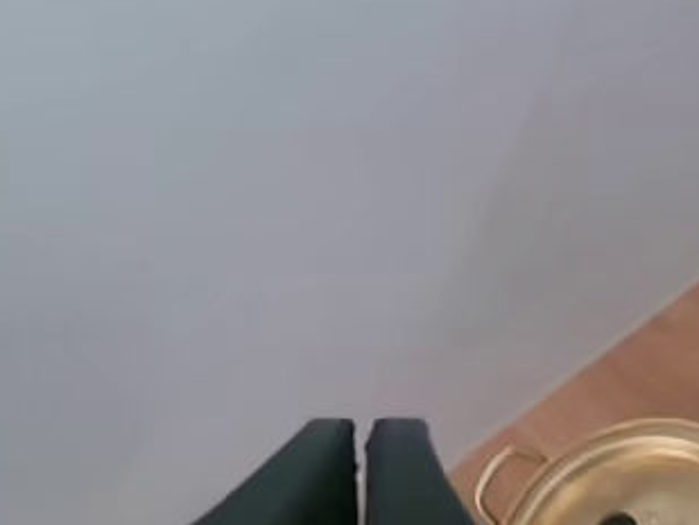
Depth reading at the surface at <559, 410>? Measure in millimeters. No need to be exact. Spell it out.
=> six hundred forty-six millimetres
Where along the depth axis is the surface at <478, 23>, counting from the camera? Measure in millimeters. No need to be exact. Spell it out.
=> four hundred ninety-seven millimetres
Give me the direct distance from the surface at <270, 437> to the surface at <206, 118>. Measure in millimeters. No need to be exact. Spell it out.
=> two hundred thirty-one millimetres
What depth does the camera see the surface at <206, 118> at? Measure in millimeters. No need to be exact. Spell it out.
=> four hundred seventy-seven millimetres
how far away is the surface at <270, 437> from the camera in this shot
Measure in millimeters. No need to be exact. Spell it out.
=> six hundred two millimetres
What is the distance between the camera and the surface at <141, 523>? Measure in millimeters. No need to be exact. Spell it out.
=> six hundred two millimetres
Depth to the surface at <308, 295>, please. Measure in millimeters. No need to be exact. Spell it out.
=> five hundred fifty-four millimetres
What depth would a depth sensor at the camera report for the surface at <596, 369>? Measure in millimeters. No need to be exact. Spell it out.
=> six hundred fifty-two millimetres
